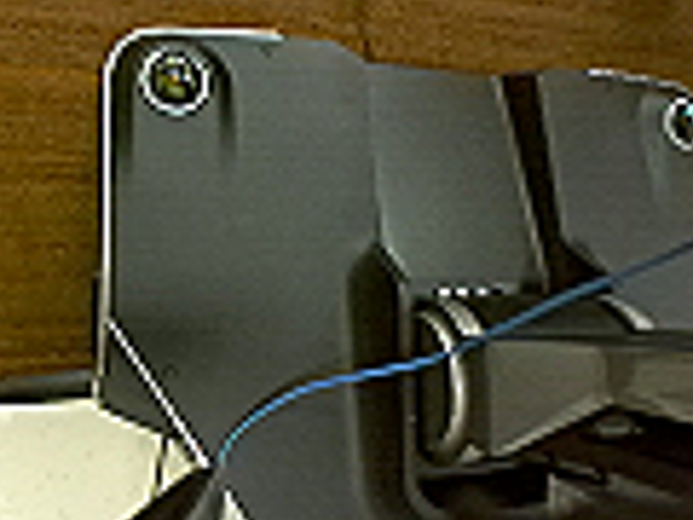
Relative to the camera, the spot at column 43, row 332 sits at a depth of 61.1 cm.
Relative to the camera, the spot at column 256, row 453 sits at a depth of 38.6 cm.
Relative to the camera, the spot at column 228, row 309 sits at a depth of 40.4 cm.
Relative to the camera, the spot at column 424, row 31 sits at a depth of 77.3 cm.
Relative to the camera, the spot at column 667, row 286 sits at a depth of 58.4 cm.
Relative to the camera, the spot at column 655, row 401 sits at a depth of 26.6 cm.
